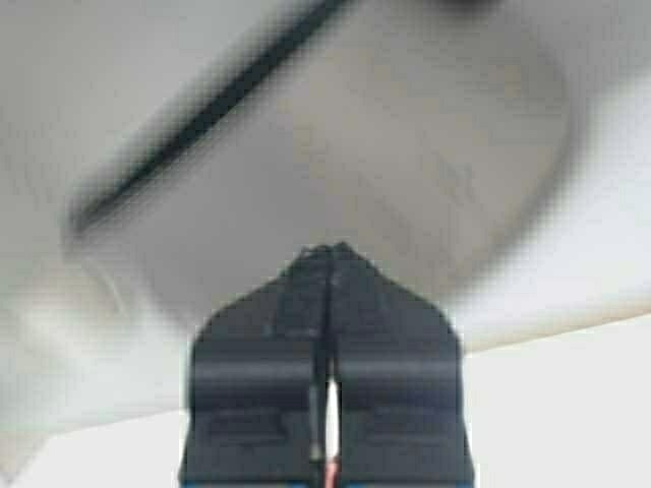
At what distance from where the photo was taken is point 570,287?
0.57 meters

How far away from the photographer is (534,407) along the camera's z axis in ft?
1.98

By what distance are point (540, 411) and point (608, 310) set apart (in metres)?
0.11

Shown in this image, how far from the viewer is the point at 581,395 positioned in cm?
58.2

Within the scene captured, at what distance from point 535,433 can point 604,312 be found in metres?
0.12

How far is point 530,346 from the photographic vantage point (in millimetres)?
653

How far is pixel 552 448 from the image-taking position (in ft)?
1.84

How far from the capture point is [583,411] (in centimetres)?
57.0

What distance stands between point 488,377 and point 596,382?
0.12 meters

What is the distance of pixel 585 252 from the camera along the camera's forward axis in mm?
535

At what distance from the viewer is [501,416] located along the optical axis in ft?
2.03

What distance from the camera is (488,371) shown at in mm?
674

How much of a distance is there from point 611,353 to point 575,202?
0.586 ft

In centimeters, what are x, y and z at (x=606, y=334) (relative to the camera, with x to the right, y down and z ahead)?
(23.6, 9.9, 60.7)

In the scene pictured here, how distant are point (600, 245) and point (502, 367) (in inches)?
7.78

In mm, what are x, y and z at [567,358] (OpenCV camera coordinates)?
(204, 124, 623)

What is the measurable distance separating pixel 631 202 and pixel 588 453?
8.34 inches

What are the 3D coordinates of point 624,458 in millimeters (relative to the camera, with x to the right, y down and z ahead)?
(214, 182, 514)
